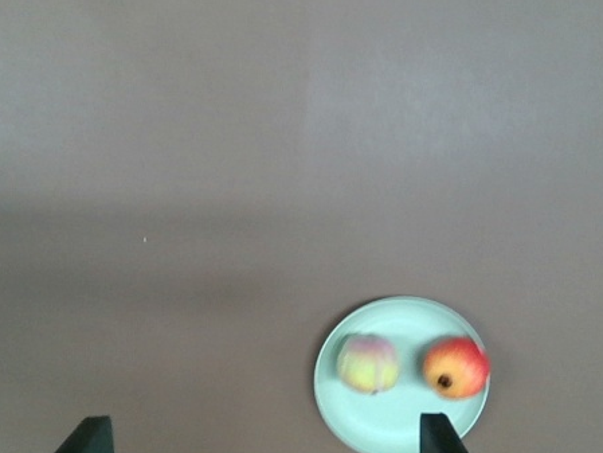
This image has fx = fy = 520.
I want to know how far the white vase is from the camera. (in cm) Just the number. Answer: Not in frame
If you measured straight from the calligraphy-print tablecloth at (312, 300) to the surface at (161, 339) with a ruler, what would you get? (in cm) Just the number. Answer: Not visible
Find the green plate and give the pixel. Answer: (391, 432)
